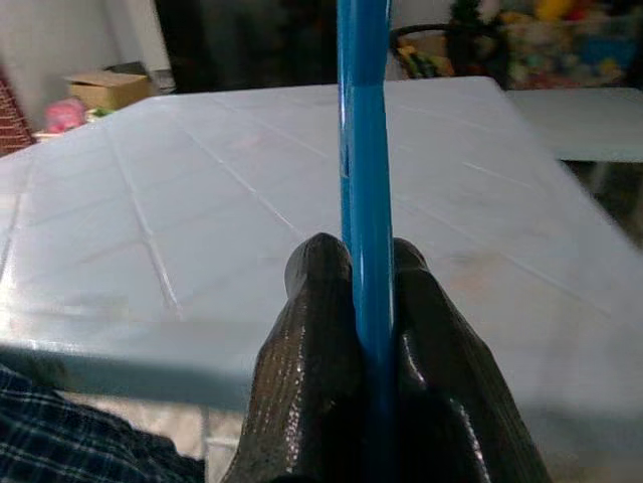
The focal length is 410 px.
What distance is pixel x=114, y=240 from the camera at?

0.350 meters

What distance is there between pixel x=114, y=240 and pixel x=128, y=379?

0.151 meters

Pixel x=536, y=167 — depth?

0.425 meters

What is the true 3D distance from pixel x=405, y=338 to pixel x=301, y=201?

0.331 meters

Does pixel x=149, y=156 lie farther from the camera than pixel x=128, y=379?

yep

